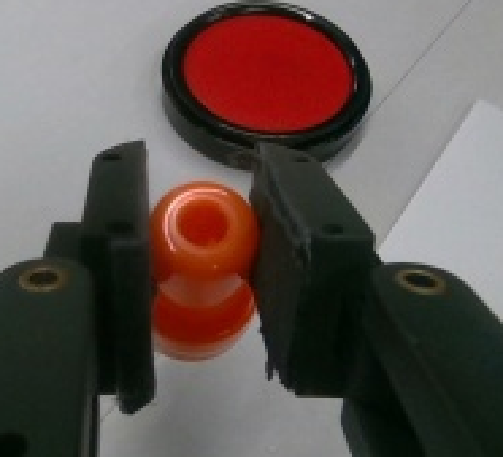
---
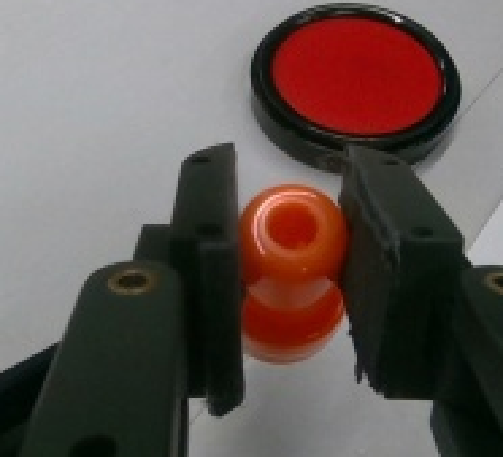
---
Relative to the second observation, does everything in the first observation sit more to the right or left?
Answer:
Left.
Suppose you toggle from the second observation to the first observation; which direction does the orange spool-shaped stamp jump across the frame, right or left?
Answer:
Left.
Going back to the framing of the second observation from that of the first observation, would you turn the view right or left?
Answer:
Left.
